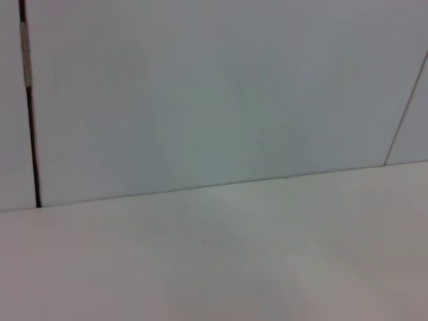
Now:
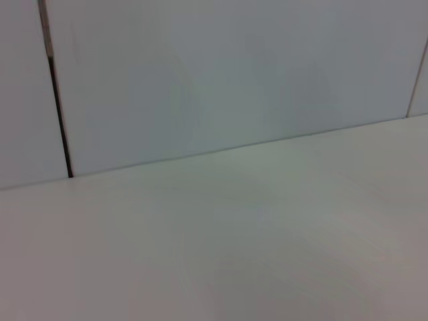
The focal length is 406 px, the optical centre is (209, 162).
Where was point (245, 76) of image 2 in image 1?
[230, 117]
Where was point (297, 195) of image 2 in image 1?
[272, 247]
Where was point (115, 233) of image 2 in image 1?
[80, 279]
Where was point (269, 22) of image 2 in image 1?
[259, 67]
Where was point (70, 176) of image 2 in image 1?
[38, 206]
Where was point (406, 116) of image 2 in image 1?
[384, 164]
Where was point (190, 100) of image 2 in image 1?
[172, 137]
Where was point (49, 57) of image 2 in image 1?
[28, 87]
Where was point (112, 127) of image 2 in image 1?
[87, 159]
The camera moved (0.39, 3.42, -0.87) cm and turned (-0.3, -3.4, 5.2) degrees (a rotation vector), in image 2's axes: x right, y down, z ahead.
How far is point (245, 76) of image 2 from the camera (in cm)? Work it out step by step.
Same point in image 1: (230, 117)
Lens distortion: small
With the camera's turn undone = (230, 117) rotated by (0.3, 3.4, -5.2) degrees = (250, 112)
Shift in y = 112 − 76 = 36 px
Pixels from centre = 112 − 162 = -50 px
Depth = (focal length × move down − pixels from centre × move ahead) / shift = (406 × 3.42 − (-50) × (-0.87)) / 36 = (1388.52 − 43.5) / 36 = 1345.02 / 36 = 37.4 cm
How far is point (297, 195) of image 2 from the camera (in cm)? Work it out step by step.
Same point in image 1: (272, 247)
Lens distortion: small
With the camera's turn undone = (272, 247) rotated by (0.3, 3.4, -5.2) degrees = (304, 239)
Shift in y = 239 − 195 = 44 px
Pixels from centre = 239 − 162 = 77 px
Depth = (focal length × move down − pixels from centre × move ahead) / shift = (406 × 3.42 − 77 × (-0.87)) / 44 = (1388.52 − (-66.99)) / 44 = 1455.51 / 44 = 33.1 cm
